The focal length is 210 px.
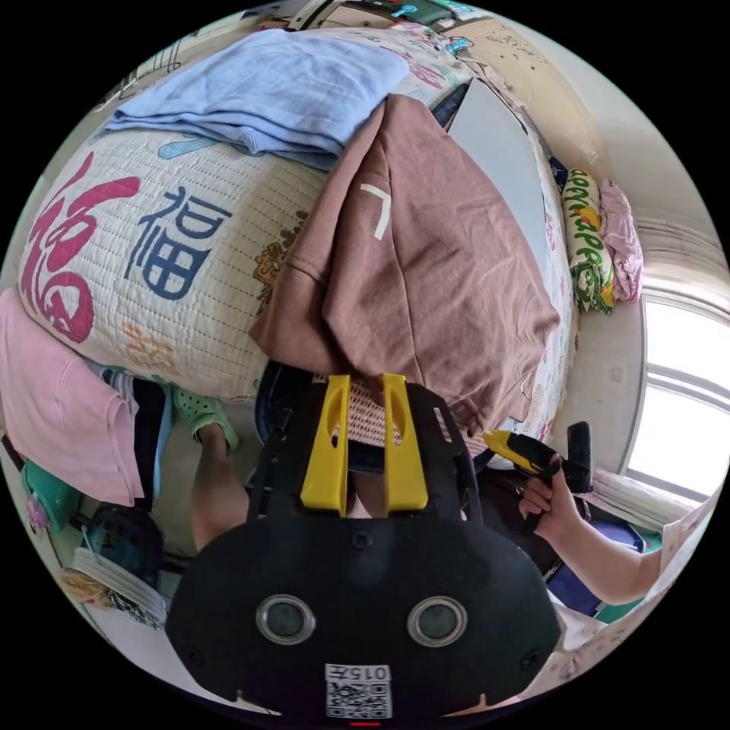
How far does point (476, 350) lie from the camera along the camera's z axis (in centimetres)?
24.9

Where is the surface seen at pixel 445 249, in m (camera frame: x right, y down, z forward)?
(0.080, -0.132, 0.197)

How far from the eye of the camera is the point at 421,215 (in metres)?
0.182

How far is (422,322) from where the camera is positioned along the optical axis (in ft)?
0.656

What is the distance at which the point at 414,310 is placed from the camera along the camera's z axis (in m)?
0.192

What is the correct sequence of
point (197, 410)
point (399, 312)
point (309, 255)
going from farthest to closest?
point (197, 410)
point (399, 312)
point (309, 255)

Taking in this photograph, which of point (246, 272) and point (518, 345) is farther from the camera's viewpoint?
point (518, 345)

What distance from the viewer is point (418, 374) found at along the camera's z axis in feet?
0.701

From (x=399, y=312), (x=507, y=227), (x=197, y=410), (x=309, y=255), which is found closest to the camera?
(x=309, y=255)

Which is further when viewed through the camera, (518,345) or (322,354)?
(518,345)

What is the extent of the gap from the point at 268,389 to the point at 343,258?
12.2 cm

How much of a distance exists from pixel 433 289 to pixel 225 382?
0.219 m

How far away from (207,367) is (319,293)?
11.9cm

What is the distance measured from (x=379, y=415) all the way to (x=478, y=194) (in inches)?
13.85

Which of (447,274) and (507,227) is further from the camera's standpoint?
(507,227)

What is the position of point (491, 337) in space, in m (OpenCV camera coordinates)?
(0.164, -0.047, 0.259)

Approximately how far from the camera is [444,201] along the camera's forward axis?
196 millimetres

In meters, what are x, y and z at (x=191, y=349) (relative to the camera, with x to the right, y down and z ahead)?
(-0.149, -0.019, 0.139)

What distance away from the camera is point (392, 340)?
19.0 centimetres

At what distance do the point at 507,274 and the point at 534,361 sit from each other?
222 millimetres

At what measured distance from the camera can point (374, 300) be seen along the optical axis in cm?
17.3

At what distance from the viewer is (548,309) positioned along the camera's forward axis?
42.6 cm
